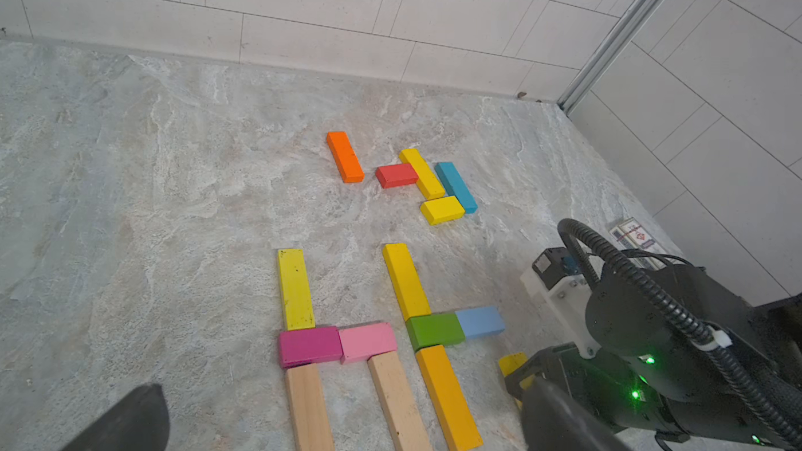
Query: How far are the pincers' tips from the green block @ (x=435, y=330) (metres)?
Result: Approx. 0.353 m
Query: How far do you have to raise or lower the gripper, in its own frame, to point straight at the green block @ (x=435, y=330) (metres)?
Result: 0.238 m down
